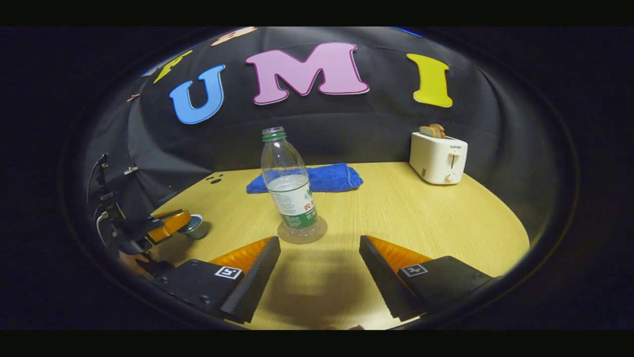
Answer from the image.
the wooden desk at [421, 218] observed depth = 30 cm
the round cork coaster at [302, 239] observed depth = 29 cm
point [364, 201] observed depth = 40 cm
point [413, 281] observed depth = 6 cm
